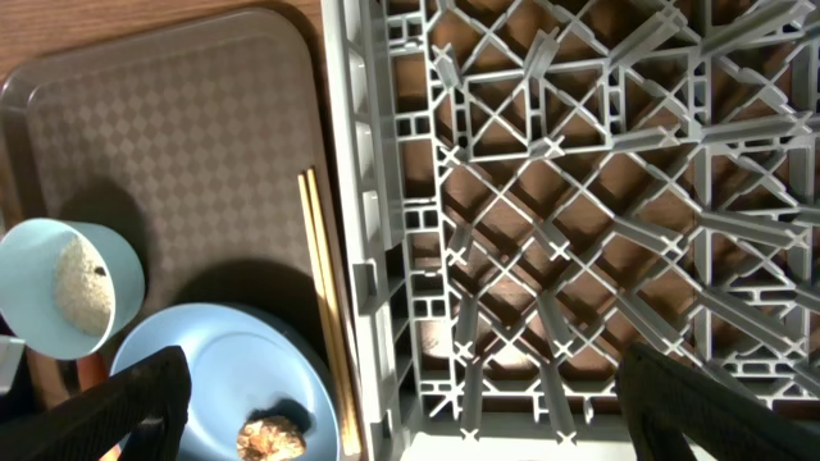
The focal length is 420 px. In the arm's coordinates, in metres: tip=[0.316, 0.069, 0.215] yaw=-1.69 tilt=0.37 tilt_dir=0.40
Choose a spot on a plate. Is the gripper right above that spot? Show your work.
Plate: at (258, 370)
Spot straight below the gripper: (460, 251)
Offset right in the image ~ -0.176 m
Offset up in the image ~ -0.120 m
Image right, in the arm's axes = (cos(yaw), sin(yaw)) = (cos(-1.69), sin(-1.69)) = (-0.119, -0.993)
Image up, in the arm's axes = (-sin(yaw), cos(yaw)) = (0.993, -0.119)
Move = offset right * image right + offset up * image up = -0.176 * (-0.119, -0.993) + (-0.120) * (0.993, -0.119) = (-0.098, 0.189) m
Goal = tip + move = (0.316, 0.069) + (-0.098, 0.189) = (0.218, 0.258) m
Length of the move = sqrt((-0.098)**2 + 0.189**2) = 0.213 m
Lined up (within 0.02 m)? 0.213 >= 0.02, so no
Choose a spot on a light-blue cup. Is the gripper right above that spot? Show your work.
Light-blue cup: at (35, 241)
Spot straight below the gripper: (460, 251)
Offset right in the image ~ -0.358 m
Offset up in the image ~ -0.007 m (as if seen from straight overhead; perspective puts the point's pixel above the landing spot)
Image right, in the arm's axes = (cos(yaw), sin(yaw)) = (cos(-1.69), sin(-1.69)) = (-0.119, -0.993)
Image up, in the arm's axes = (-sin(yaw), cos(yaw)) = (0.993, -0.119)
Move = offset right * image right + offset up * image up = -0.358 * (-0.119, -0.993) + (-0.007) * (0.993, -0.119) = (0.036, 0.356) m
Goal = tip + move = (0.316, 0.069) + (0.036, 0.356) = (0.352, 0.425) m
Length of the move = sqrt(0.036**2 + 0.356**2) = 0.358 m
Lined up (within 0.02 m)? 0.358 >= 0.02, so no
